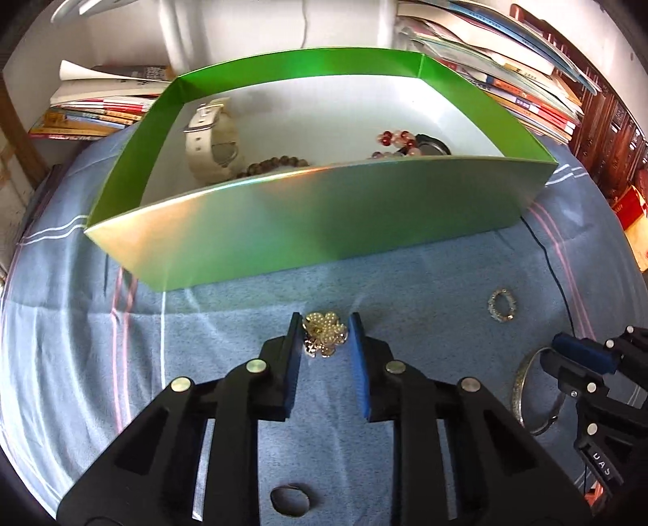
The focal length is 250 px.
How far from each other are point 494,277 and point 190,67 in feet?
1.654

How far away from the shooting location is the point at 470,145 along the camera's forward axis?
0.191 meters

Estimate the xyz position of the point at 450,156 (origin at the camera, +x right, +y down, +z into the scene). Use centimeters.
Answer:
(5.3, -4.2, 8.9)

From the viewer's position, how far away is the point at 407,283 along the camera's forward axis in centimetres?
14.3

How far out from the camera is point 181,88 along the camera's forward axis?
183 mm

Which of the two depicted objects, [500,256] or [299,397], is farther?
[500,256]

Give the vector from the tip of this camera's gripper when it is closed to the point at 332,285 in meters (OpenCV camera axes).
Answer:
(0.005, -0.018, 0.011)

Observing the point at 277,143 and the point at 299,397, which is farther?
the point at 277,143

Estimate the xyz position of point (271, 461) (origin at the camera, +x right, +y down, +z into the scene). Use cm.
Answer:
(-2.6, 10.4, 9.2)

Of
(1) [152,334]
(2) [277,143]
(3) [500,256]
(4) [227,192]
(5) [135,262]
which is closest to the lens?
(4) [227,192]

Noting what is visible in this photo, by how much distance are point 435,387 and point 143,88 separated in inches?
17.42

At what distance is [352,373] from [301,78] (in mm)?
268

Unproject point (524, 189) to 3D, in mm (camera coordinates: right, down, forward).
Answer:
(131, -44, 119)

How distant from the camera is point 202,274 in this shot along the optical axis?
128 mm

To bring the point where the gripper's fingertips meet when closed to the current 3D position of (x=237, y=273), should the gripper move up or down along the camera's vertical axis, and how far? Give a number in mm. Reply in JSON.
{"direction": "up", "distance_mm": 25}

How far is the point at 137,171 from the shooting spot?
12.2 centimetres

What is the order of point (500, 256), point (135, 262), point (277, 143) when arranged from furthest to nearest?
1. point (277, 143)
2. point (500, 256)
3. point (135, 262)

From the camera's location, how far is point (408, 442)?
0.045 metres

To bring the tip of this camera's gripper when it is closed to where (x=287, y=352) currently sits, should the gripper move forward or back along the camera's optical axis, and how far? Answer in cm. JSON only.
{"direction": "back", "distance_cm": 4.3}

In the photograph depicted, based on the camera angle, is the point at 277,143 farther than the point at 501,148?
Yes

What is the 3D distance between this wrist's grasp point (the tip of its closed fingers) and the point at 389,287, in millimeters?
44

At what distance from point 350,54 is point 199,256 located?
0.243 meters

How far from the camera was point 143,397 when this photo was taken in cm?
10.3

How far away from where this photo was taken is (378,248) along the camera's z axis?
0.145 m

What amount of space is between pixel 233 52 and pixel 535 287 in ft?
1.822

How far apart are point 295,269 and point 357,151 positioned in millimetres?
121

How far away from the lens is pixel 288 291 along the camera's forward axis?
0.462 ft
